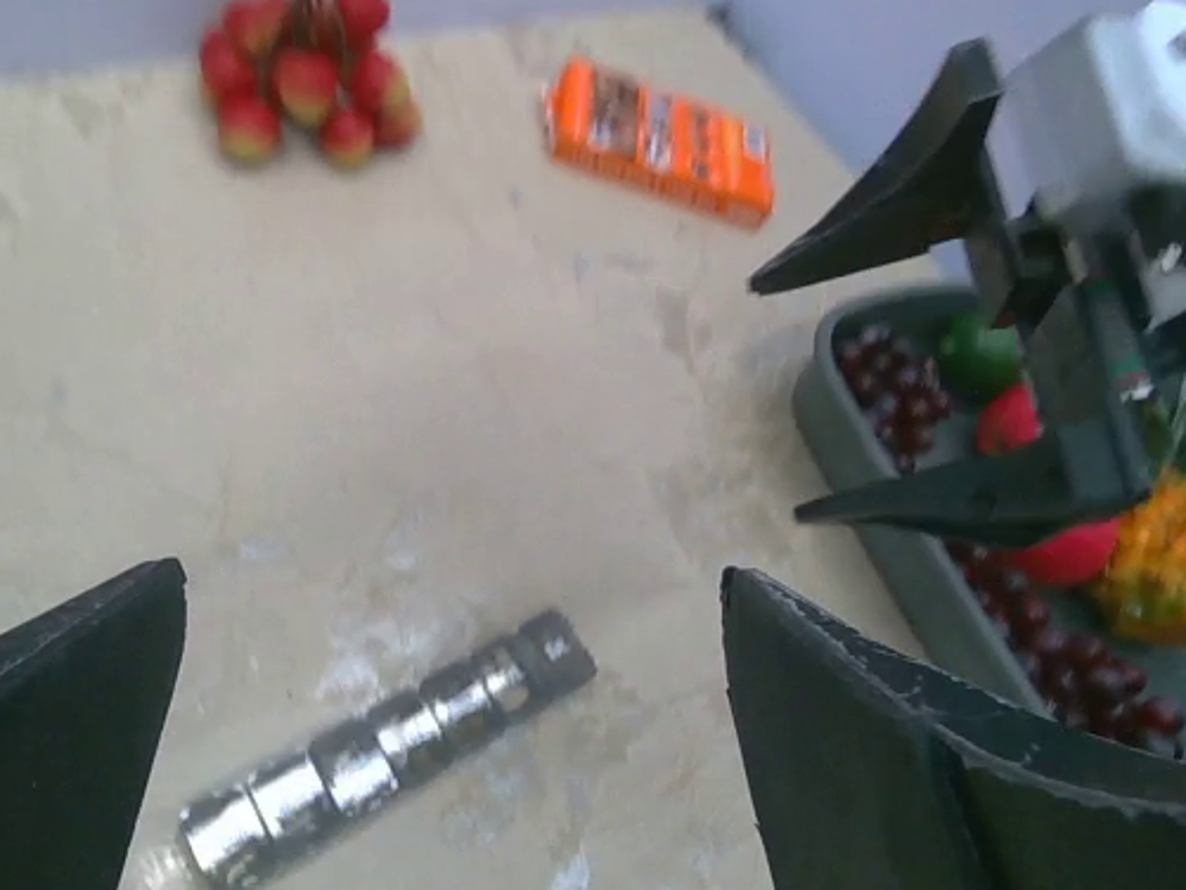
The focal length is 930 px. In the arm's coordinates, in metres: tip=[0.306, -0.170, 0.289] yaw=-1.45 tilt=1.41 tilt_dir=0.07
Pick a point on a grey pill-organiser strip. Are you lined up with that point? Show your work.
Grey pill-organiser strip: at (245, 832)
Spot straight below the gripper: (272, 847)
Error right in the picture ~ -0.012 m
Error up in the picture ~ 0.007 m
Picture right, in the arm's axes = (cos(yaw), sin(yaw)) = (cos(-1.45), sin(-1.45)) = (0.121, -0.993)
Picture up, in the arm's axes = (-sin(yaw), cos(yaw)) = (0.993, 0.121)
Move = error right * picture right + error up * picture up = -0.012 * (0.121, -0.993) + 0.007 * (0.993, 0.121) = (0.005, 0.013) m
New position = tip + move = (0.306, -0.170) + (0.005, 0.013) = (0.311, -0.157) m
Distance to move = sqrt(0.005**2 + 0.013**2) = 0.014 m
Lined up (within 0.02 m)? 0.014 < 0.02, so yes
